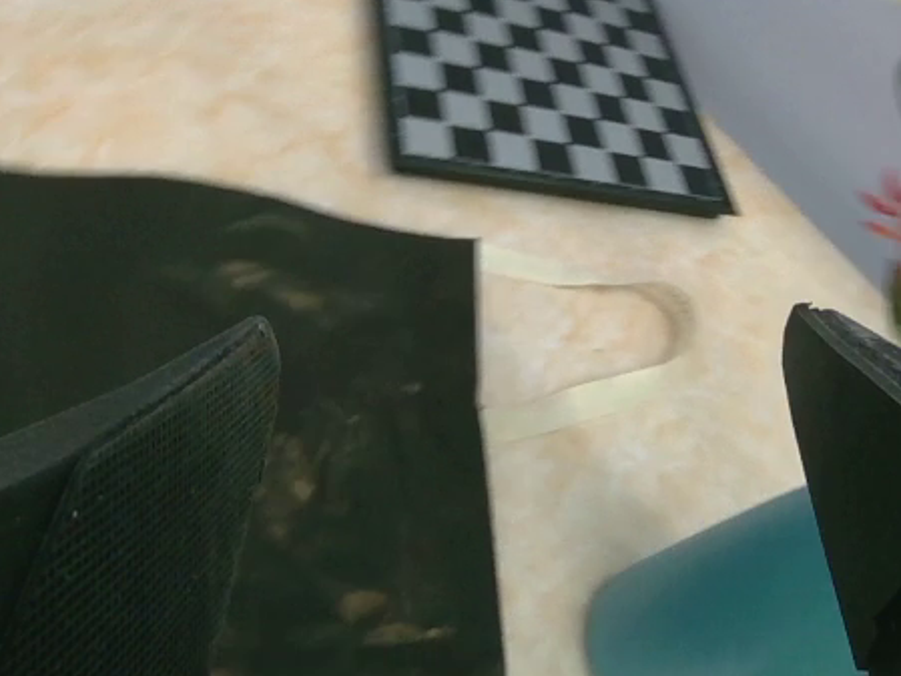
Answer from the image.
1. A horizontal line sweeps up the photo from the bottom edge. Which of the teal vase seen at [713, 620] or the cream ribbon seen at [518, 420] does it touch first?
the teal vase
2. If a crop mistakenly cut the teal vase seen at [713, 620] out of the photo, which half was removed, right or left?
right
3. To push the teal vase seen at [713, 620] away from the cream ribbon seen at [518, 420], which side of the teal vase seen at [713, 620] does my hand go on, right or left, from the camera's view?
left
